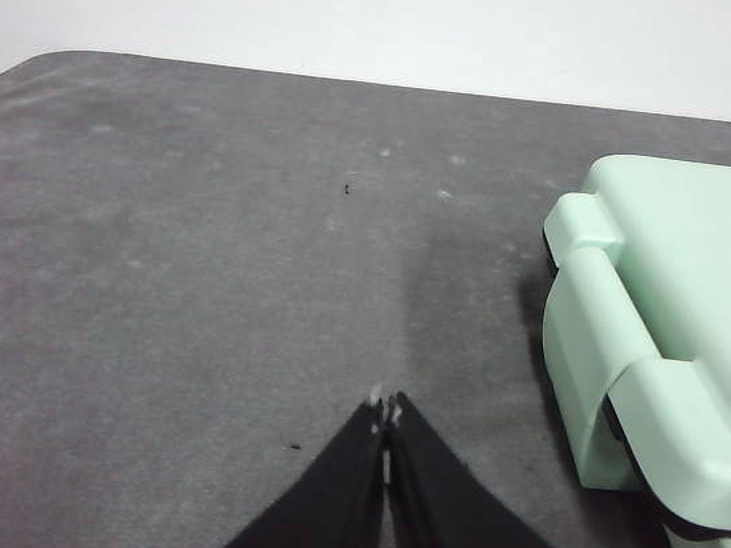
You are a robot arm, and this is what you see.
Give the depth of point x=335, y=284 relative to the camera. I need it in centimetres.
35.2 cm
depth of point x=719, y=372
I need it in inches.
7.4 in
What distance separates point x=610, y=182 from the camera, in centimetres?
29.8 cm
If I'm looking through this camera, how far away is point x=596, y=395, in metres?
0.219 m
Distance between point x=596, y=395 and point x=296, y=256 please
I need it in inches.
8.1 in
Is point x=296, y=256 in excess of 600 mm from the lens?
nope
